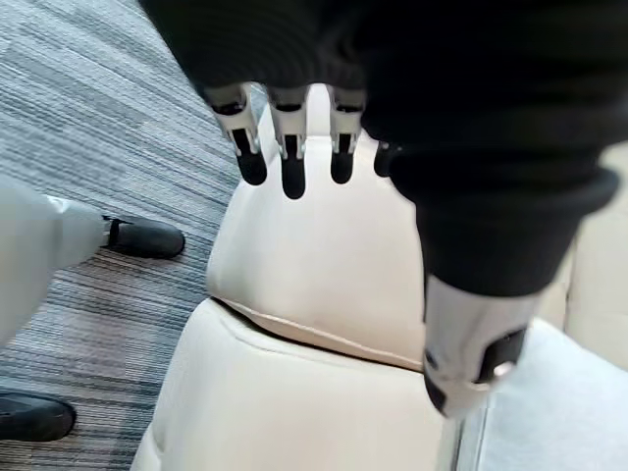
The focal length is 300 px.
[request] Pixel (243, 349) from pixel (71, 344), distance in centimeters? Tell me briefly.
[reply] Around 42.0 centimeters, point to point.
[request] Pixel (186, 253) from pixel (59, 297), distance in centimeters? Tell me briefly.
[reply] Around 20.2 centimeters, point to point.
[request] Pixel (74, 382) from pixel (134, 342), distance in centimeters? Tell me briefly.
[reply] Around 9.9 centimeters, point to point.
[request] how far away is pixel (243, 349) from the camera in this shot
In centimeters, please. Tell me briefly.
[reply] I'd estimate 26.4 centimeters.
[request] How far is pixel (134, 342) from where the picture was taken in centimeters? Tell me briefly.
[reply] Roughly 53.9 centimeters from the viewpoint.
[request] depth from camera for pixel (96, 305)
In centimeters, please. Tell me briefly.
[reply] 51.4 centimeters from the camera.
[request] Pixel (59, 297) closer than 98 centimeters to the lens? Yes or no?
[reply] yes
